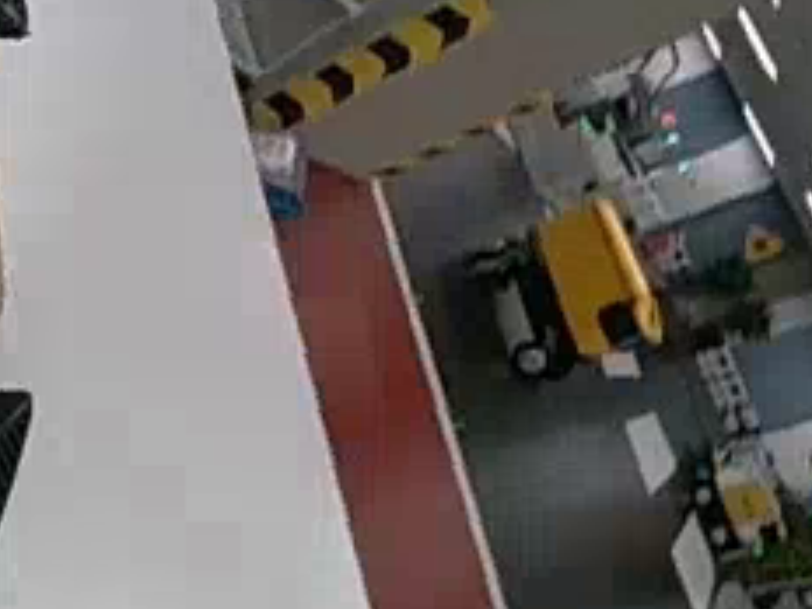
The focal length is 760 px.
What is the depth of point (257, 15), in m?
2.451
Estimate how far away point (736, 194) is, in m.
12.644
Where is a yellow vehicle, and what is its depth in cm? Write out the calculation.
Location: (565, 278)
Opposite edges: (537, 224), (595, 359)
Apparent size = sqrt((595 - 537)^2 + (359 - 224)^2) = 147 px
Real size: about 73.8 cm
Depth = focal length * real size / apparent size = 760 * 73.8 / 147 = 381.6 cm
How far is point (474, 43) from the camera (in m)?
2.255
